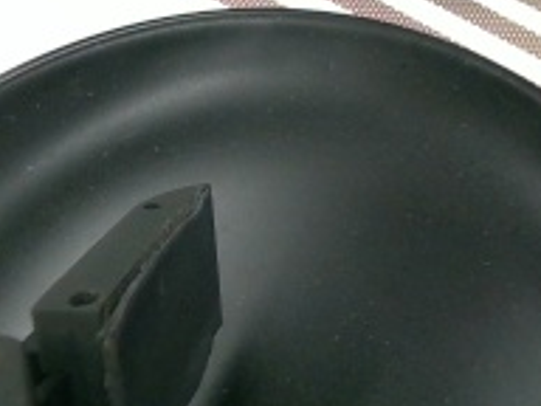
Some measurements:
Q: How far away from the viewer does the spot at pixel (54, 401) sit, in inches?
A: 3
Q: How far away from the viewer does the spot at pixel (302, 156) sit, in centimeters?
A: 16
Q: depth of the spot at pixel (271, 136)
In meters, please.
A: 0.16
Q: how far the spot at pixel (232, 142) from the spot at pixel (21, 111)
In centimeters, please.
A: 5
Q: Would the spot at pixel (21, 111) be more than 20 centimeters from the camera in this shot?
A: no
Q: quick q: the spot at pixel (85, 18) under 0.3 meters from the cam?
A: yes
